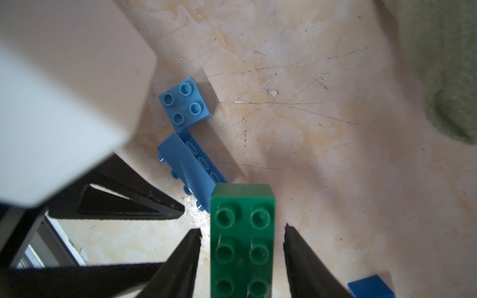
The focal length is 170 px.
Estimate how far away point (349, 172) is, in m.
0.160
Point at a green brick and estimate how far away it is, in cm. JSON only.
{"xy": [242, 204], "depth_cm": 8.3}
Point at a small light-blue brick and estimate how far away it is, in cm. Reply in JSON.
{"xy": [182, 101], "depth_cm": 13.8}
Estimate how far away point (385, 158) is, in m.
0.158
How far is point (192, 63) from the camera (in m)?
0.154
